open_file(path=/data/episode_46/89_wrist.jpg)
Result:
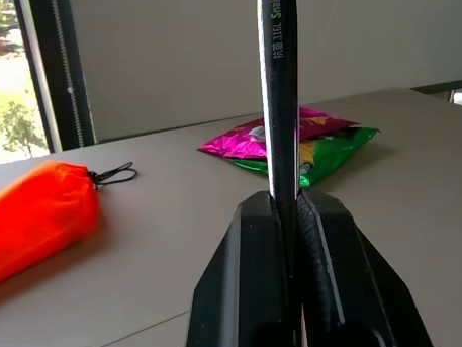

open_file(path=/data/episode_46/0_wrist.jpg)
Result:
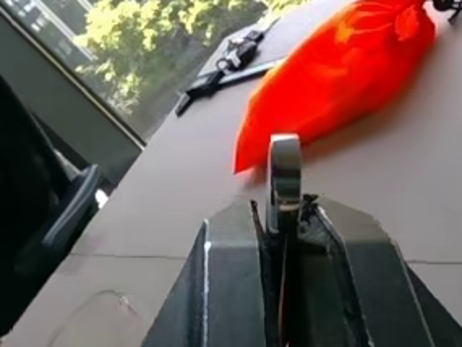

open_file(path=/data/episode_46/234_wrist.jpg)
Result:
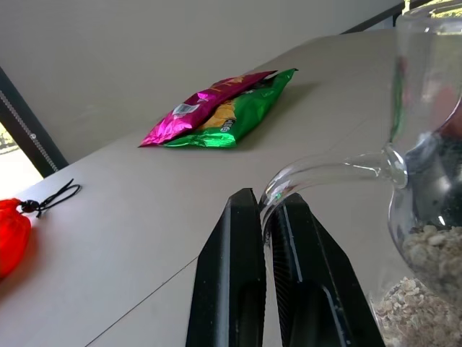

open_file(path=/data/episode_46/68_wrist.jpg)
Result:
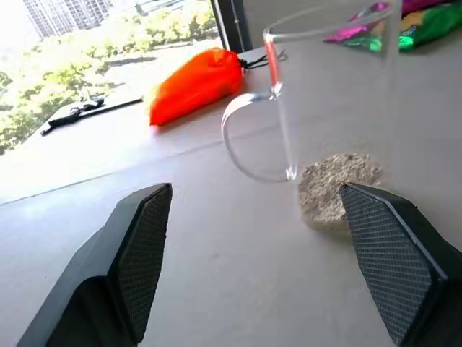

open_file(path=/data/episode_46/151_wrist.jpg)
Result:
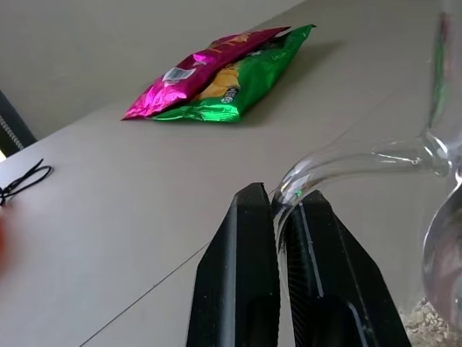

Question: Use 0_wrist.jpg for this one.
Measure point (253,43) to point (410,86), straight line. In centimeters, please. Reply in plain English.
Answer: The distance separating point (253,43) and point (410,86) is roughly 35.1 centimetres.

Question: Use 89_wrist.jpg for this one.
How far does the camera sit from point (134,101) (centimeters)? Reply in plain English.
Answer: From where the picture was taken, point (134,101) is about 83.7 centimetres away.

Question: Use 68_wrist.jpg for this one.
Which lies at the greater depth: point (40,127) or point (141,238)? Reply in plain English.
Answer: Between point (141,238) and point (40,127), the one that lies farther from the camera is point (40,127).

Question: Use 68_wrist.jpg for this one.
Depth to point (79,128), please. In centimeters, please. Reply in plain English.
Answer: Point (79,128) lies at roughly 51.2 centimetres from the camera.

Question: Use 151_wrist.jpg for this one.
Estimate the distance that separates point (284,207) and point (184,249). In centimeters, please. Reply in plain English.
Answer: The distance of point (284,207) from point (184,249) is about 14.9 centimetres.

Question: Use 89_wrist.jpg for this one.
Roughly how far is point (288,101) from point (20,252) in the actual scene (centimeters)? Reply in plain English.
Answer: The vector from point (288,101) to point (20,252) has a length of 35.3 centimetres.

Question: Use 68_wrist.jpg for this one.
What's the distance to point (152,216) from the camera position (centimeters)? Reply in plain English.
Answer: The camera sees point (152,216) at a depth of 8.0 centimetres.

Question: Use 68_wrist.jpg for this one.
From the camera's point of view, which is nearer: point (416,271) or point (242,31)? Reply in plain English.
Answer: Point (416,271) and point (242,31) differ in depth, and the closer of them is point (416,271).

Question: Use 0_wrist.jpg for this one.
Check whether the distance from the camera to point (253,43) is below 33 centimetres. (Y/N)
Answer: N

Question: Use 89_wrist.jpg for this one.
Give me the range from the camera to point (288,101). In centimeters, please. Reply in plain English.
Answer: Looking through the camera, point (288,101) is about 9.4 centimetres away.

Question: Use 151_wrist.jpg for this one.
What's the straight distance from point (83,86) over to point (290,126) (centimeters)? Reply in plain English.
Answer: Straight-line distance, point (83,86) to point (290,126): 58.6 centimetres.

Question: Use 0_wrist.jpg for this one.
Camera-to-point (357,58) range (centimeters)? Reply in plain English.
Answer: Relative to the camera, point (357,58) sits at a depth of 51.1 centimetres.

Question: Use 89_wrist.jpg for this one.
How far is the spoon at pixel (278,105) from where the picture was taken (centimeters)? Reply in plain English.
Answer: The camera sees the spoon at pixel (278,105) at a depth of 9.4 centimetres.

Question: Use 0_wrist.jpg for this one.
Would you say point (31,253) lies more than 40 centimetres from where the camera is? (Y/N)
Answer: Y

